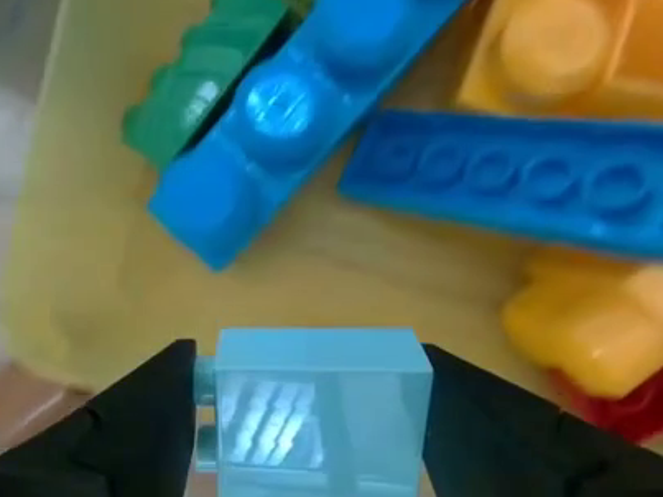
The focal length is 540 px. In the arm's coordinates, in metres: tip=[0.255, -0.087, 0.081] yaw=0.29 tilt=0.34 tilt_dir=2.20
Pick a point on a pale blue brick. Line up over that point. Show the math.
Pale blue brick: pixel (316, 418)
Where the gripper would land: (307, 363)
Offset right in the picture ≈ 0.002 m
Offset up in the picture ≈ -0.007 m
Picture right, in the arm's axes = (cos(yaw), sin(yaw)) = (cos(0.29), sin(0.29)) = (0.958, 0.286)
Picture up, in the arm's axes = (-sin(yaw), cos(yaw)) = (-0.286, 0.958)
Move = offset right * picture right + offset up * picture up = 0.002 * (0.958, 0.286) + (-0.007) * (-0.286, 0.958) = (0.004, -0.006) m
Goal = tip + move = (0.255, -0.087) + (0.004, -0.006) = (0.259, -0.093) m
Distance to move = sqrt(0.004^2 + (-0.006)^2) = 0.007 m
Lined up before the move (within 0.02 m)? 0.007 < 0.02, so yes
